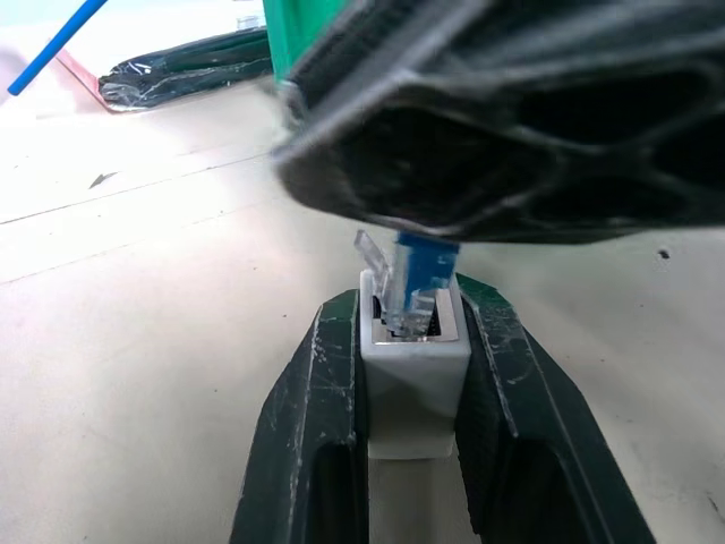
How far back from the lens is the white coupler at <416, 346>?

about 6.9 cm

Which is the more faraway one, the surface at <250, 271> or the surface at <588, 365>?

the surface at <250, 271>

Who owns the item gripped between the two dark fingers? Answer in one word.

Unknown

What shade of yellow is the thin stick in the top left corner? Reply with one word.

Blue

If you stretched a string from the surface at <588, 365> straight to the white coupler at <416, 346>, how long would it be?

about 5.8 cm

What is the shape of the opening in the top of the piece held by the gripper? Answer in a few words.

Roughly rectangular

